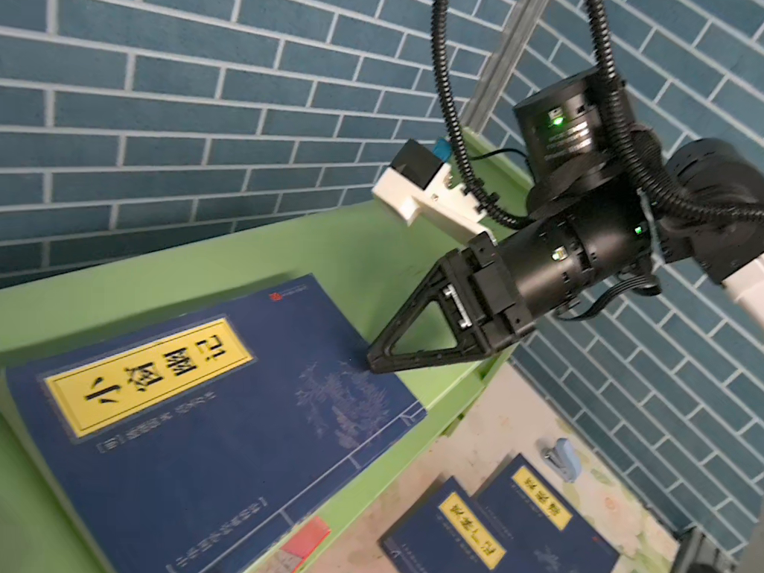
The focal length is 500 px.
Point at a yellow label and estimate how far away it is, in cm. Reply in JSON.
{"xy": [118, 385], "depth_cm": 24.2}
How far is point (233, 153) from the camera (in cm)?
62.7
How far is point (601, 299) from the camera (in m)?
0.305
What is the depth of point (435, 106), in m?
0.842
